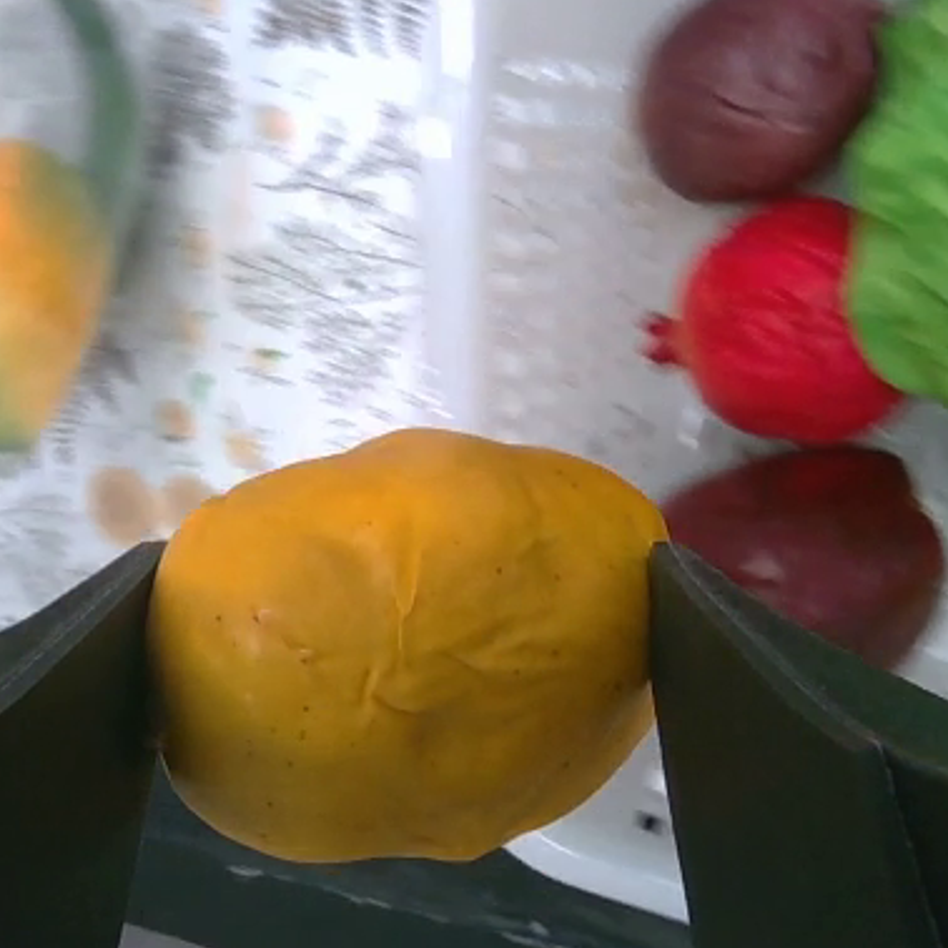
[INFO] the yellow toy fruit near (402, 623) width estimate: 0.063 meters
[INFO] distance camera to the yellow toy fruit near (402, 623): 0.112 meters
